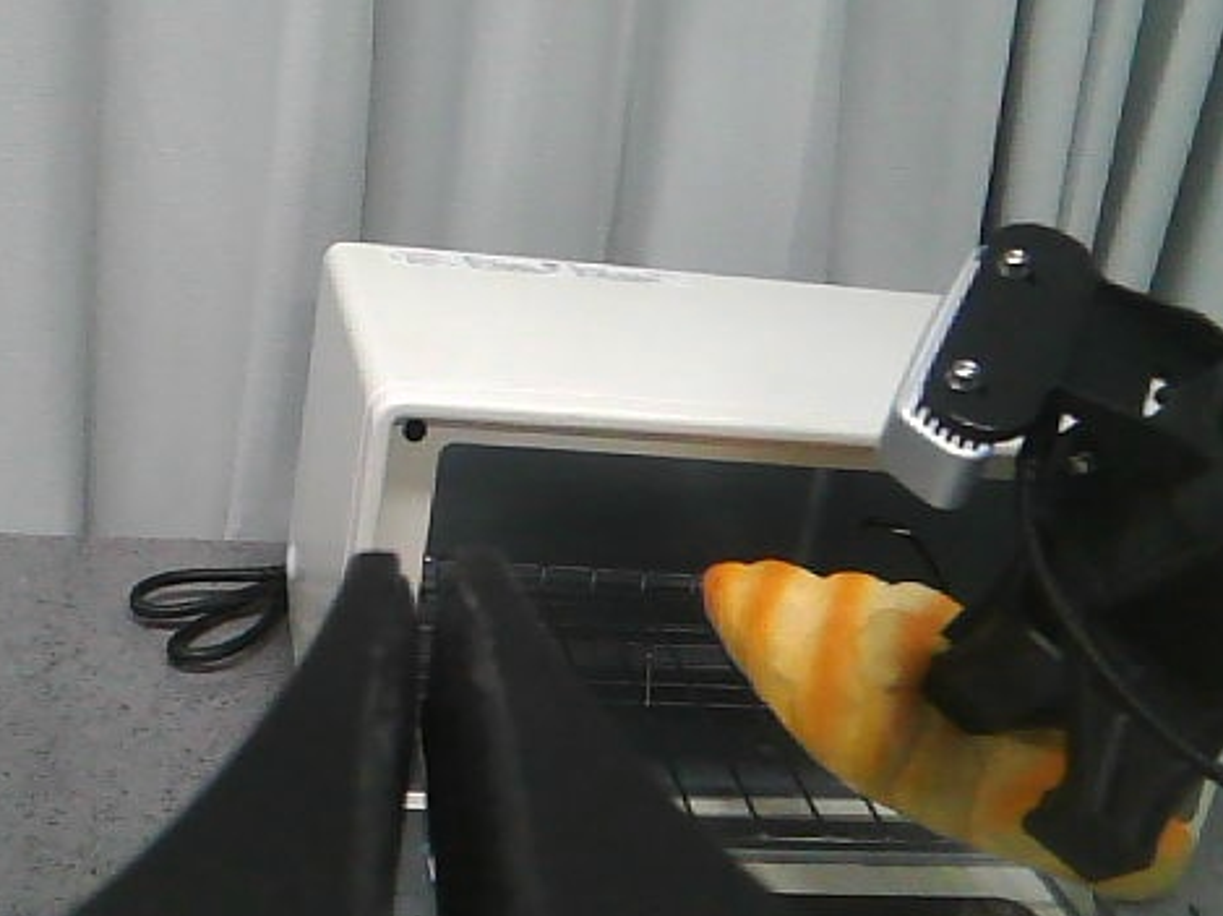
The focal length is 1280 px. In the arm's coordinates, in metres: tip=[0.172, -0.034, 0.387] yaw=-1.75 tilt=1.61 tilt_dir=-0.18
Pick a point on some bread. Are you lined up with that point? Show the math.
Bread: at (833, 651)
Where the gripper would land if it went straight down: below the image
Error right in the image ≈ 0.146 m
Error up in the image ≈ 0.227 m
Image right, in the arm's axes = (cos(yaw), sin(yaw)) = (cos(-1.75), sin(-1.75)) = (-0.178, -0.984)
Image up, in the arm's axes = (-sin(yaw), cos(yaw)) = (0.984, -0.178)
Move = error right · image right + error up · image up = 0.146 · (-0.178, -0.984) + 0.227 · (0.984, -0.178) = (0.197, -0.184) m
Target = tip + move = (0.172, -0.034) + (0.197, -0.184) = (0.369, -0.218) m
Distance to move = √(0.197² + (-0.184)²) = 0.270 m
Lined up (within 0.02 m)? 0.270 ≥ 0.02, so no
